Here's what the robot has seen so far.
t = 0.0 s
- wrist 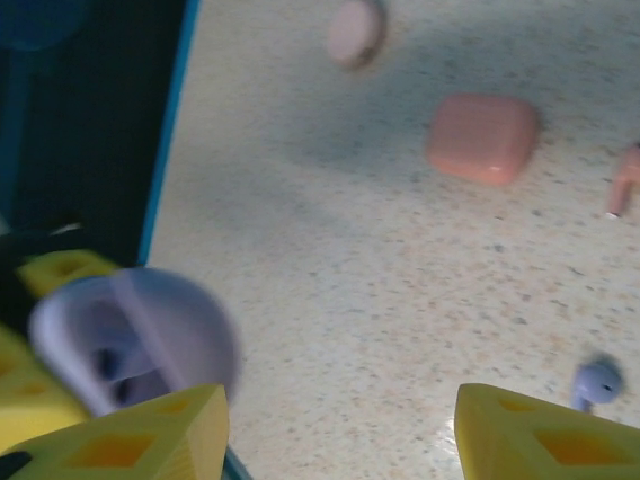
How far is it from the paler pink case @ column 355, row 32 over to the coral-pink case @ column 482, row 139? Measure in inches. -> 6 in.
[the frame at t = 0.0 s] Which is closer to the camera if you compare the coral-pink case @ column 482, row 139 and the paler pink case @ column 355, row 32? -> The coral-pink case.
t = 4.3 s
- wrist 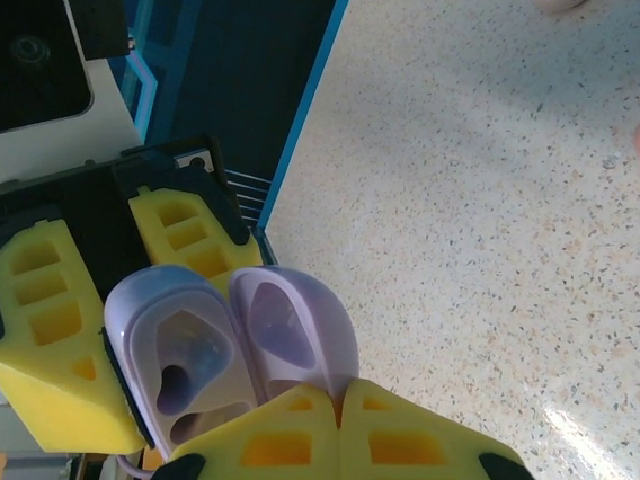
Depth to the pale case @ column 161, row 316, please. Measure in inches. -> 3 in.
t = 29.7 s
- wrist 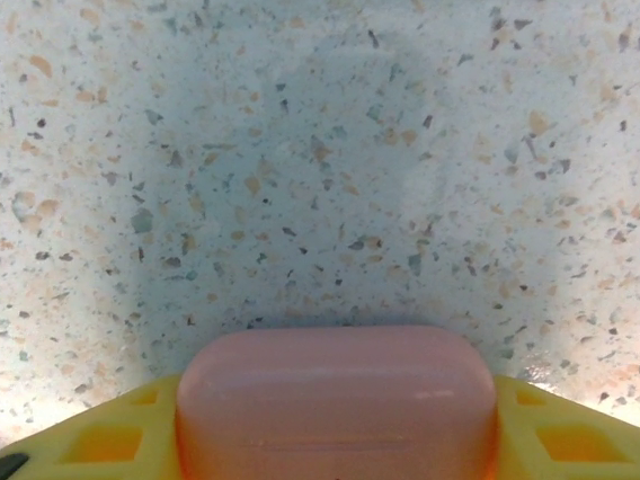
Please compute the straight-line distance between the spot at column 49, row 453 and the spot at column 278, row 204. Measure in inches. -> 2 in.
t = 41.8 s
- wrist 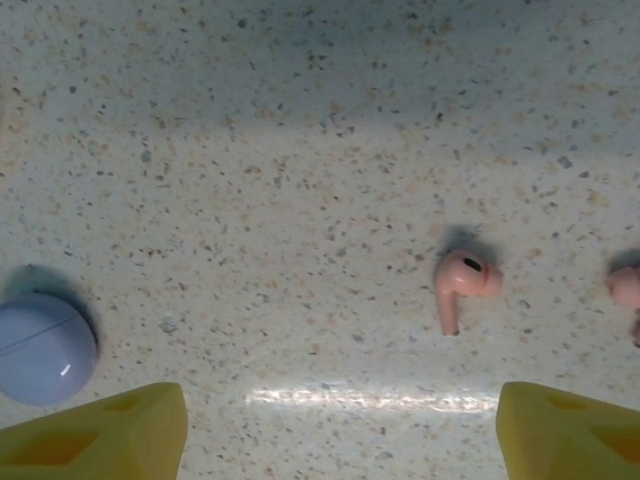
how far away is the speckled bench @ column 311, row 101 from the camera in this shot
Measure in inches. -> 6 in.
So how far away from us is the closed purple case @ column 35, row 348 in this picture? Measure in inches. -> 7 in.
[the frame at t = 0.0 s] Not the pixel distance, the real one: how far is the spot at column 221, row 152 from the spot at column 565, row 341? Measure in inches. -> 16 in.
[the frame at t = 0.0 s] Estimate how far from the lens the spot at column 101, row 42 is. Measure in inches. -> 24 in.
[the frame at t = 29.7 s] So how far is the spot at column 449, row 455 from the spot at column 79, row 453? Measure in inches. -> 2 in.
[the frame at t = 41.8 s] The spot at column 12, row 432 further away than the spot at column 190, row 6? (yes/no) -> No.
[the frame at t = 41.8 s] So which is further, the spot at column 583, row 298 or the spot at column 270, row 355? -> The spot at column 270, row 355.
